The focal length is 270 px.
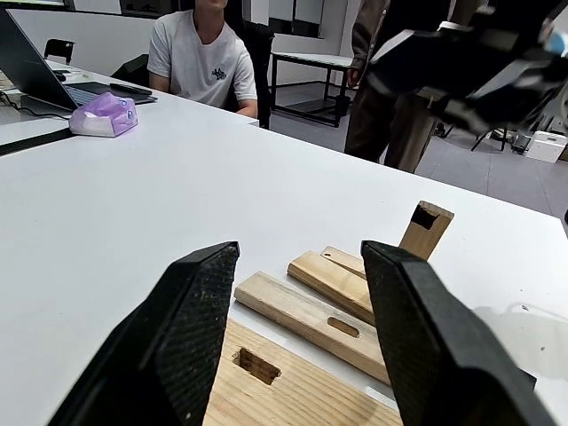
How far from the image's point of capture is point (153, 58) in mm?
1065

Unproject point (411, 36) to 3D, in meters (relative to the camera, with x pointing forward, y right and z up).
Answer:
(0.158, 0.070, 0.114)

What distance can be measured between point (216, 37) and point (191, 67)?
0.15 metres

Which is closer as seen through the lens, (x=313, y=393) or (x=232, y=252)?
(x=232, y=252)

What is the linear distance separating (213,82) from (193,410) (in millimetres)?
1223

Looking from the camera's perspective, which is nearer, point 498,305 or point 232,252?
point 232,252

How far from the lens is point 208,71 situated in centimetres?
105.5

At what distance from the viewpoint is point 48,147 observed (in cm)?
52.4

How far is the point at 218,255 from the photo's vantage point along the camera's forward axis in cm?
8.2

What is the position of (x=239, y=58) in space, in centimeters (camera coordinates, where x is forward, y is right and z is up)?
(105.6, -20.7, 67.5)

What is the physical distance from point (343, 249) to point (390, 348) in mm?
281

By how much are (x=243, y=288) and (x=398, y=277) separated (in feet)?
0.64

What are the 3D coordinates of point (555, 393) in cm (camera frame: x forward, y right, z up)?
(22.6, 22.8, -14.2)

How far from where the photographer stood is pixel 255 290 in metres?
0.25

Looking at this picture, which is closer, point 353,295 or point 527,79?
point 527,79

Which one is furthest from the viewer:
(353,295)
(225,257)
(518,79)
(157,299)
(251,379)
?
(353,295)

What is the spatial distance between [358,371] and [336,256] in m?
0.13

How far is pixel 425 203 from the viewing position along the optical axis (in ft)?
0.64

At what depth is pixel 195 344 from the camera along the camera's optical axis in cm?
6.4

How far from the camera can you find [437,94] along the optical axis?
175 mm

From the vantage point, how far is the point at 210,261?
7.6cm

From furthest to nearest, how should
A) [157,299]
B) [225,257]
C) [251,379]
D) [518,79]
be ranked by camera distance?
[251,379]
[518,79]
[225,257]
[157,299]

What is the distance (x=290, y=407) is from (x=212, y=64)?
1197 millimetres
